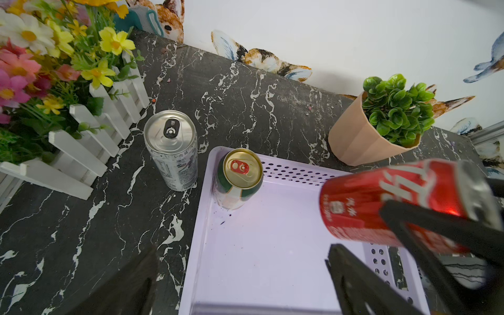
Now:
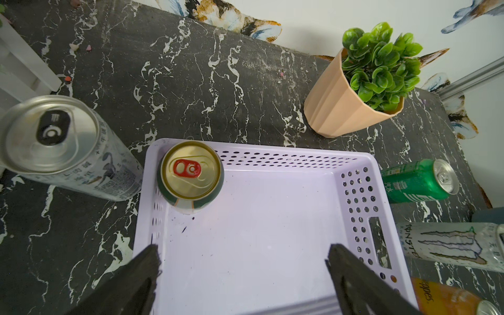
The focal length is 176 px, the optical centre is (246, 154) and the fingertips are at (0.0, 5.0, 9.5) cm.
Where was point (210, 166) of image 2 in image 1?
[255, 168]
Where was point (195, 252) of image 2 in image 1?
[229, 242]
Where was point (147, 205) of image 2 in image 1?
[207, 190]
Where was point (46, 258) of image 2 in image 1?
[126, 224]
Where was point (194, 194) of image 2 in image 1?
[242, 185]
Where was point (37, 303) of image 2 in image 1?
[117, 255]
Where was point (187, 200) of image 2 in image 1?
[238, 188]
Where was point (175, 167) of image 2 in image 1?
[232, 164]
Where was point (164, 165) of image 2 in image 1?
[225, 161]
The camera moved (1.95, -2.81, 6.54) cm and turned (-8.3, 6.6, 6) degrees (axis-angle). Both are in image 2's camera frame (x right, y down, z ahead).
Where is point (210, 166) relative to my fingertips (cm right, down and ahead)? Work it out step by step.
Same point in image 1: (255, 168)
Lens distortion: small
Corrected for the turn = (255, 168) rotated by (8.3, -6.6, -6) degrees = (235, 143)
Parallax in x = 235 - 210 = 25 px
Pixels from centre = 235 - 246 = -11 px
Depth = (focal length · move right - pixels from centre · move ahead) / parallax = (176 · 1.95 - (-11) · 6.54) / 25 = (343.2 - (-71.94)) / 25 = 415.14 / 25 = 16.6 cm
Right of the camera = (x - centre x) · depth / focal length = (210 - 246) · 16.6 / 176 = -3.4 cm
Down from the camera = (y - centre y) · depth / focal length = (166 - 154) · 16.6 / 176 = 1.1 cm
Offset = (right, down, depth) - fingertips = (-3.4, 1.1, 16.6) - (0.0, 5.0, 9.5) = (-3.4, -3.9, 7.1) cm
Would closing now pinch that exact spot? no
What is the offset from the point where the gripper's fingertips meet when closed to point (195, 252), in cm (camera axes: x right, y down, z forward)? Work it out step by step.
Same point in image 1: (229, 242)
Lens distortion: small
Corrected for the turn = (229, 242) rotated by (8.3, -6.6, -6) degrees = (218, 215)
Parallax in y = 215 - 252 = -37 px
Pixels from centre = 215 - 154 = 61 px
Depth = (focal length · move down - pixels from centre · move ahead) / parallax = (176 · (-2.81) - 61 · 6.54) / (-37) = (-494.56 - 398.94) / (-37) = -893.5 / (-37) = 24.1 cm
Right of the camera ≈ -7.0 cm
Down from the camera ≈ 12.6 cm
Offset = (right, down, depth) - fingertips = (-7.0, 12.6, 24.1) - (0.0, 5.0, 9.5) = (-7.0, 7.6, 14.6) cm
Would closing now pinch that exact spot? no
